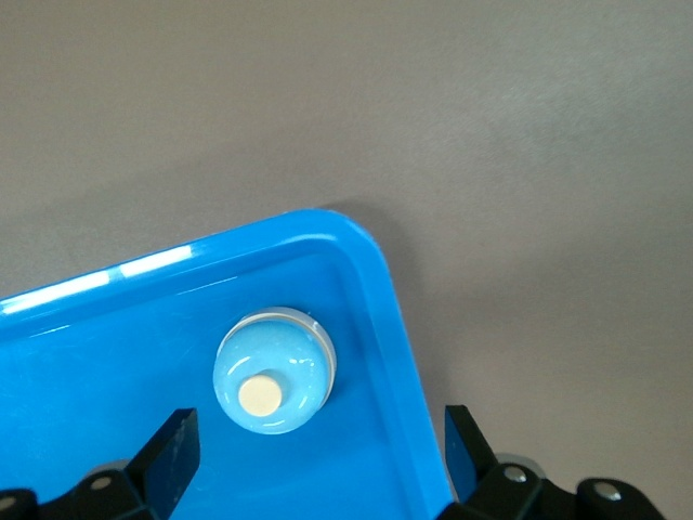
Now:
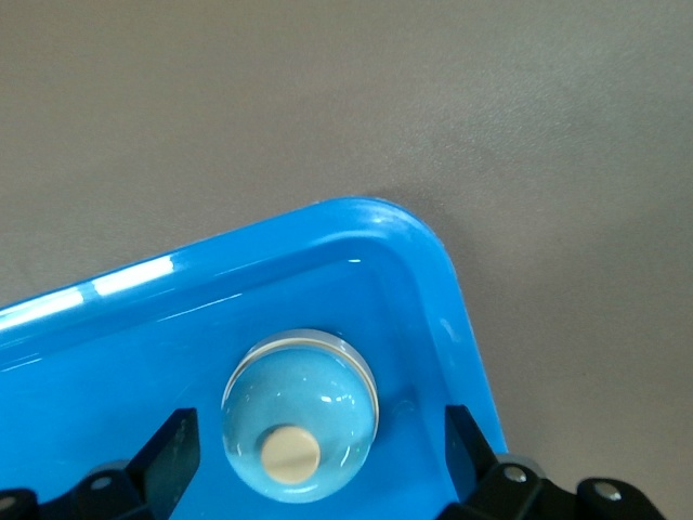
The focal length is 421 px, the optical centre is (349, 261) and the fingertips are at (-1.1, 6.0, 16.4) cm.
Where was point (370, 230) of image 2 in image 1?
[327, 234]
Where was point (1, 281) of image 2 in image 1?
[54, 262]
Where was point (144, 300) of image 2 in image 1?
[158, 281]
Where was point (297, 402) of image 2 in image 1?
[269, 360]
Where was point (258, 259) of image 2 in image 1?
[243, 252]
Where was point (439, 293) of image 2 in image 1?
[376, 285]
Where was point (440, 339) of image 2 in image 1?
[376, 321]
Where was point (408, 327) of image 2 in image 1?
[357, 310]
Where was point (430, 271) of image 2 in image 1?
[370, 268]
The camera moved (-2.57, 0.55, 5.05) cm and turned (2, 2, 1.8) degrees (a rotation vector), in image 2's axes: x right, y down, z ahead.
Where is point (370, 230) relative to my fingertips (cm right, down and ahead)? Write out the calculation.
Match in image 1: (327, 234)
Lens distortion: small
With the camera's turn undone = (327, 234) rotated by (-2, -2, -1.8) degrees = (312, 250)
Parallax in x = 312 - 370 = -58 px
Pixels from centre = 312 - 349 = -37 px
Depth = (focal length * move right - pixels from centre * move ahead) / parallax = (421 * (-2.57) - (-37) * 5.05) / (-58) = (-1081.97 - (-186.85)) / (-58) = -895.12 / (-58) = 15.4 cm
Right of the camera = (x - centre x) * depth / focal length = (370 - 349) * 15.4 / 421 = 0.8 cm
Down from the camera = (y - centre y) * depth / focal length = (230 - 261) * 15.4 / 421 = -1.1 cm
From the fingertips = (right, down, depth) - fingertips = (0.8, -1.1, 15.4) - (-1.1, 6.0, 16.4) = (1.9, -7.1, -1.0) cm
Between the fingers? no
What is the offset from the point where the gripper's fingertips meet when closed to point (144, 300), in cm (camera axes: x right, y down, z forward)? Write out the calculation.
Match in image 1: (158, 281)
Lens distortion: small
With the camera's turn undone = (158, 281) rotated by (-2, -2, -1.8) degrees = (140, 303)
Parallax in x = 140 - 144 = -4 px, too small to triangulate
Depth: about 14.8 cm
Right of the camera = (x - centre x) * depth / focal length = (144 - 349) * 14.8 / 421 = -7.2 cm
Down from the camera = (y - centre y) * depth / focal length = (300 - 261) * 14.8 / 421 = 1.4 cm
From the fingertips = (right, down, depth) - fingertips = (-7.2, 1.4, 14.8) - (-1.1, 6.0, 16.4) = (-6.1, -4.6, -1.6) cm
Between the fingers? no
